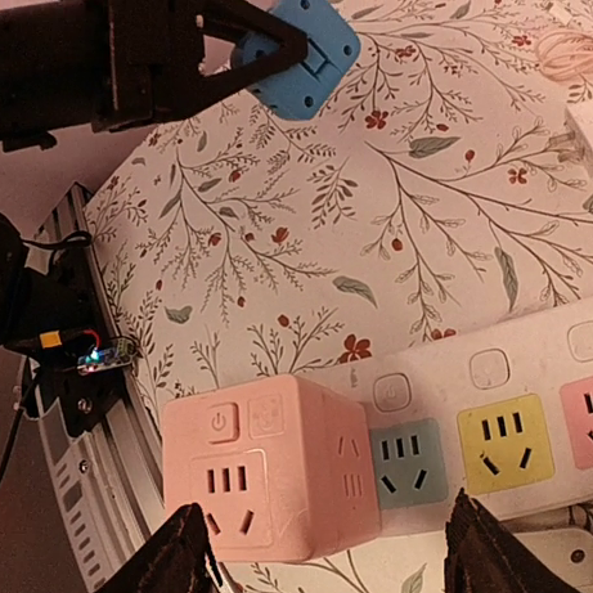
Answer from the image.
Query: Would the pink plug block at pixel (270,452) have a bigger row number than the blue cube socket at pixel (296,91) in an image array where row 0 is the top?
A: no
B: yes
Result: B: yes
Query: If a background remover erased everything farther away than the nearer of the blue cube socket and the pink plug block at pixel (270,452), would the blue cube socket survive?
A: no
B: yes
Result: A: no
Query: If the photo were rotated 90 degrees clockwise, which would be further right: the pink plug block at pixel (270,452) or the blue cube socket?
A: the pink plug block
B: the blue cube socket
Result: B: the blue cube socket
